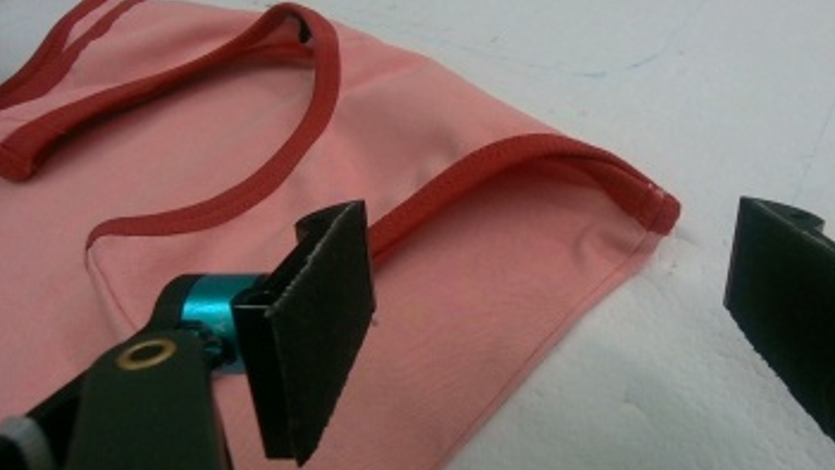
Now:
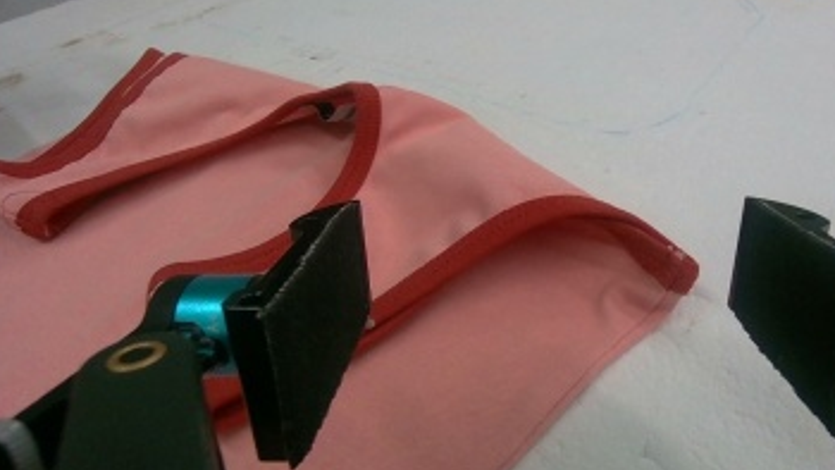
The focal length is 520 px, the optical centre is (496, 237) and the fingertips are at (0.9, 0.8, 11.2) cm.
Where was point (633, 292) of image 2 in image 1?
[613, 235]
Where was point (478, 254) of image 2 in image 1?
[447, 198]
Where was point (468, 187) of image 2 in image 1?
[435, 129]
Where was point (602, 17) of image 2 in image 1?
out of view
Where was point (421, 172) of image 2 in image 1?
[385, 117]
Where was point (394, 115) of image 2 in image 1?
[356, 62]
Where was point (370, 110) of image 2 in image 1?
[330, 54]
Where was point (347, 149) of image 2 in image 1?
[308, 91]
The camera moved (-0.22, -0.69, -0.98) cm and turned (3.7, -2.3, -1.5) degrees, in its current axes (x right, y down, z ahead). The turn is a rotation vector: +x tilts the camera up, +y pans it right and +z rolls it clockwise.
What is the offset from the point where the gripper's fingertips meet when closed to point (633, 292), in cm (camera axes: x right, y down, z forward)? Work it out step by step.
Match in image 1: (613, 235)
Lens distortion: small
Without the rotation = (613, 235) rotated by (-3.7, 2.3, 1.5) degrees = (635, 272)
Parallax in y = 272 - 292 = -20 px
Pixels from centre = 272 - 237 = 35 px
Depth = (focal length × move down - pixels from centre × move ahead) / parallax = (520 × (-0.69) - 35 × (-0.98)) / (-20) = (-358.8 - (-34.3)) / (-20) = -324.5 / (-20) = 16.2 cm
Right of the camera = (x - centre x) × depth / focal length = (633 - 496) × 16.2 / 520 = 4.3 cm
Down from the camera = (y - centre y) × depth / focal length = (292 - 237) × 16.2 / 520 = 1.7 cm
Offset = (right, down, depth) - fingertips = (4.3, 1.7, 16.2) - (0.9, 0.8, 11.2) = (3.4, 0.9, 5.0) cm
Between the fingers? no
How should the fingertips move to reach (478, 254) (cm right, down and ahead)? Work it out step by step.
Match in image 1: (447, 198)
Lens distortion: small
Without the rotation = (447, 198) rotated by (-3.7, 2.3, 1.5) degrees = (469, 231)
Parallax in y = 231 - 254 = -23 px
Pixels from centre = 231 - 237 = -6 px
Depth = (focal length × move down - pixels from centre × move ahead) / parallax = (520 × (-0.69) - (-6) × (-0.98)) / (-23) = (-358.8 - 5.88) / (-23) = -364.68 / (-23) = 15.9 cm
Right of the camera = (x - centre x) × depth / focal length = (478 - 496) × 15.9 / 520 = -0.6 cm
Down from the camera = (y - centre y) × depth / focal length = (254 - 237) × 15.9 / 520 = 0.5 cm
Offset = (right, down, depth) - fingertips = (-0.6, 0.5, 15.9) - (0.9, 0.8, 11.2) = (-1.5, -0.3, 4.7) cm
Between the fingers? no
